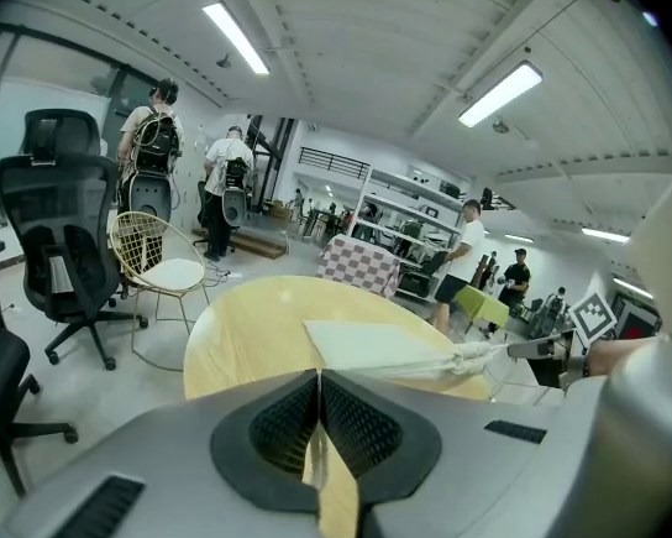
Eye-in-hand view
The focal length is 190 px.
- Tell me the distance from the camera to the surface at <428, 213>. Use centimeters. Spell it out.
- Three hundred twelve centimetres
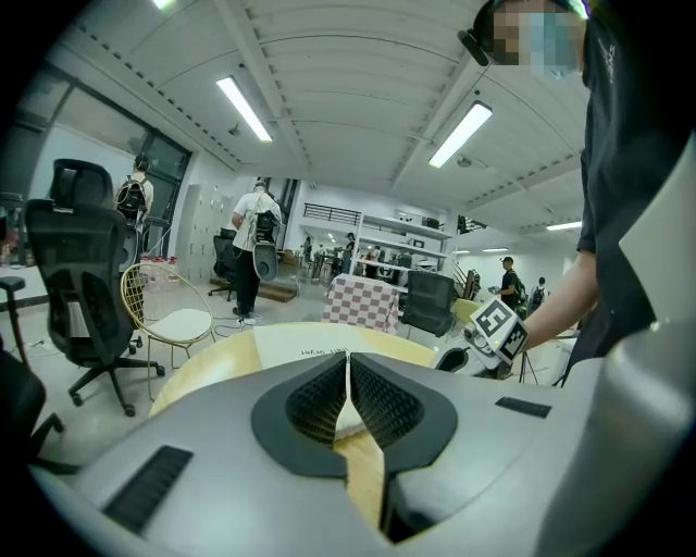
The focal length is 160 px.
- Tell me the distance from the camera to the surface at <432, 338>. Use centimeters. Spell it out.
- Two hundred forty-five centimetres
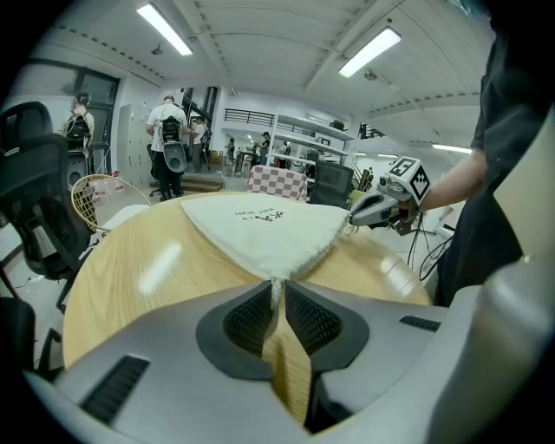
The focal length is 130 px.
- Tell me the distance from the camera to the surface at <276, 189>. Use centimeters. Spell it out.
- One hundred fifty-three centimetres
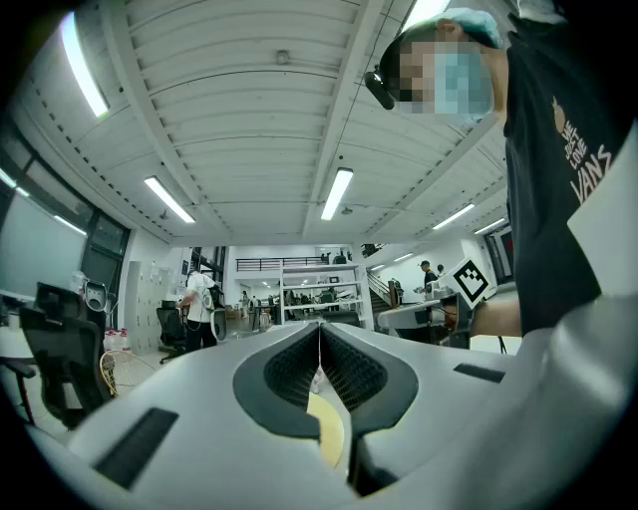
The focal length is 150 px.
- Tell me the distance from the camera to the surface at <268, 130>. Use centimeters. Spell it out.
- One hundred forty-six centimetres
